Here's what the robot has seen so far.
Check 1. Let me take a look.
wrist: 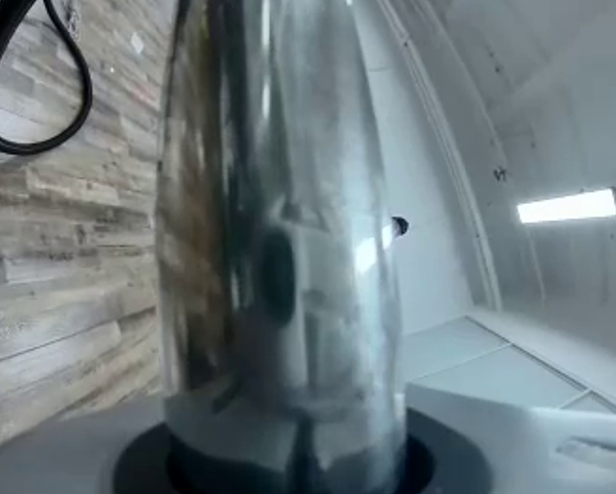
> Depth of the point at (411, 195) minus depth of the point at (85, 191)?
2.92 metres.
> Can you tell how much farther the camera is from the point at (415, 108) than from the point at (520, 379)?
1.87 metres.
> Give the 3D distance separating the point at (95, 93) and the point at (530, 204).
3.50 metres.
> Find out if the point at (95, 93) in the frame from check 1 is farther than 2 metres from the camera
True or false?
False.
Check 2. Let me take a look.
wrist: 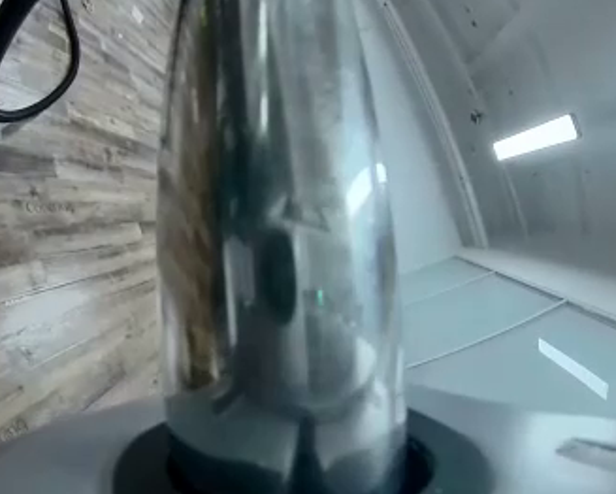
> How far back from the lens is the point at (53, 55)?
0.85 metres.
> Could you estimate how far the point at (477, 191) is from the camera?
3.84 metres.
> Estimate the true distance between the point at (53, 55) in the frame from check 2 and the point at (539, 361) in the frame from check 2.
3.01 metres.
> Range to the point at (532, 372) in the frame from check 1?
2.01 metres.
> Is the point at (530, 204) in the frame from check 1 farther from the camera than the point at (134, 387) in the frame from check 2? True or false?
True.
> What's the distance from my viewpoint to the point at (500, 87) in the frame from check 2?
3.24 metres.
